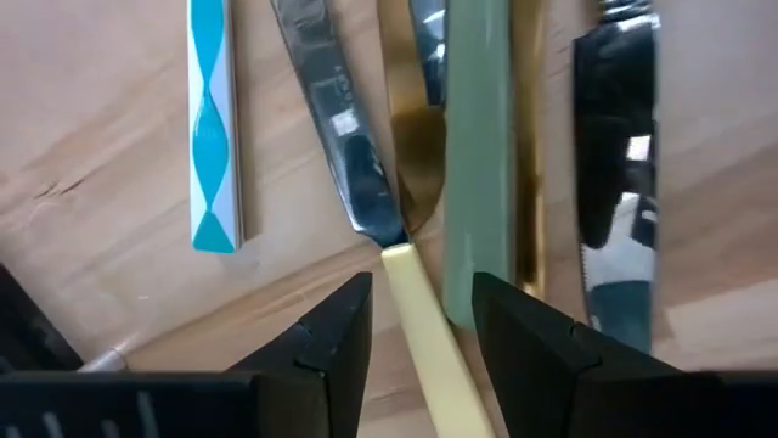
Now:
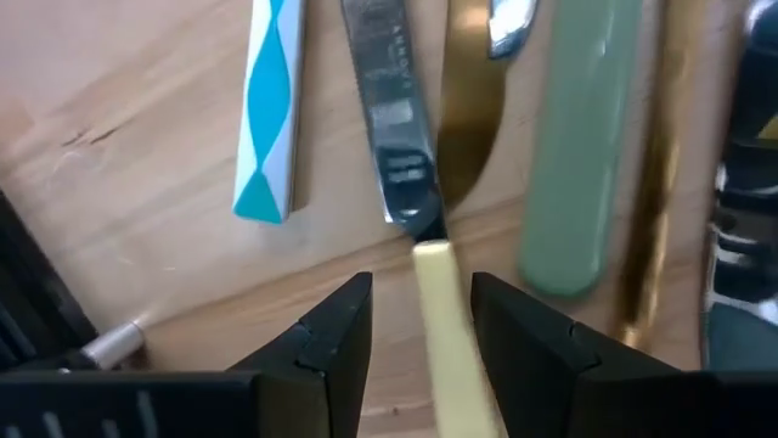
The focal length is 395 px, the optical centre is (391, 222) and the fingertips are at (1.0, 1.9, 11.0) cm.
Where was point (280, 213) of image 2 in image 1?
[232, 244]
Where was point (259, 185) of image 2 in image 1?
[211, 222]
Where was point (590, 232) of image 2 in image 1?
[497, 237]
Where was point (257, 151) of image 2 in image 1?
[205, 194]
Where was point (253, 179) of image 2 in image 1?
[205, 217]
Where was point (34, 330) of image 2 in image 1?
[23, 363]
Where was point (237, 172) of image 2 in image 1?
[191, 211]
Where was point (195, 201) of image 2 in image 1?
[158, 238]
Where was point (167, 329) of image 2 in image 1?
[145, 353]
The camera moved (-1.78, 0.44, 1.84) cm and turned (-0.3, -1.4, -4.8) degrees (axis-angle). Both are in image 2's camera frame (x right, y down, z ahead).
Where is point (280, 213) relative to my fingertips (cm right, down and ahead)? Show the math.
Same point in image 1: (232, 244)
Lens distortion: small
With the camera's turn undone = (232, 244) rotated by (0.3, 1.4, 4.8) degrees = (242, 229)
Disparity in x = 242 - 280 = -38 px
Pixels from centre = 242 - 391 = -149 px
Depth = (focal length · move right - pixels from centre · move ahead) / disparity = (395 · (-1.78) - (-149) · 1.84) / (-38) = (-703.1 - (-274.16)) / (-38) = -428.94 / (-38) = 11.3 cm
Right of the camera = (x - centre x) · depth / focal length = (280 - 391) · 11.3 / 395 = -3.2 cm
Down from the camera = (y - centre y) · depth / focal length = (213 - 222) · 11.3 / 395 = -0.3 cm
Offset = (right, down, depth) - fingertips = (-3.2, -0.3, 11.3) - (1.0, 1.9, 11.0) = (-4.2, -2.2, 0.3) cm
If I closed now, would that point be between the fingertips? no
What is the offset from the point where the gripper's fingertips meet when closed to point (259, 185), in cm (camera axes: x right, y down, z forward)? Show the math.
Same point in image 1: (211, 222)
Lens distortion: small
With the camera's turn undone = (211, 222) rotated by (0.3, 1.4, 4.8) degrees = (223, 205)
Disparity in x = 223 - 259 = -36 px
Pixels from centre = 223 - 391 = -168 px
Depth = (focal length · move right - pixels from centre · move ahead) / disparity = (395 · (-1.78) - (-168) · 1.84) / (-36) = (-703.1 - (-309.12)) / (-36) = -393.98 / (-36) = 10.9 cm
Right of the camera = (x - centre x) · depth / focal length = (259 - 391) · 10.9 / 395 = -3.6 cm
Down from the camera = (y - centre y) · depth / focal length = (185 - 222) · 10.9 / 395 = -1.0 cm
Offset = (right, down, depth) - fingertips = (-3.6, -1.0, 10.9) - (1.0, 1.9, 11.0) = (-4.6, -2.9, -0.1) cm
If I closed now, would that point be between the fingertips? no
